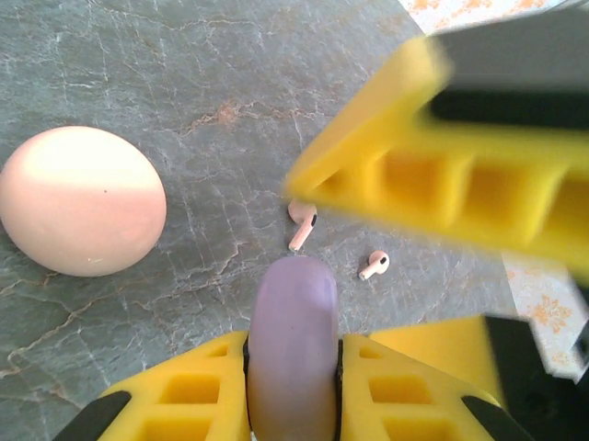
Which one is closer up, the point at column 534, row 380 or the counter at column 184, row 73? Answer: The point at column 534, row 380.
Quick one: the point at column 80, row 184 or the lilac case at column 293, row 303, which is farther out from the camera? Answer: The point at column 80, row 184.
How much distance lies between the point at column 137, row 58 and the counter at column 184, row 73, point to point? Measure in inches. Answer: Approx. 1.0 in.
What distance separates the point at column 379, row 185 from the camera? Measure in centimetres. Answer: Approx. 6.2 cm.
